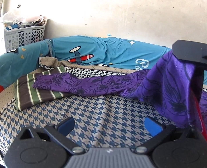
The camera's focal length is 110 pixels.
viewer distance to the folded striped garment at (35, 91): 32.9 centimeters
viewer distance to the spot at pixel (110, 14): 57.3 centimeters
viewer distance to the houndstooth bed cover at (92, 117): 28.8 centimeters
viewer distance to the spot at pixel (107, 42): 57.5 centimeters
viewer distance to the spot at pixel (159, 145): 5.5 centimeters
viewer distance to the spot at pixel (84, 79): 45.4 centimeters
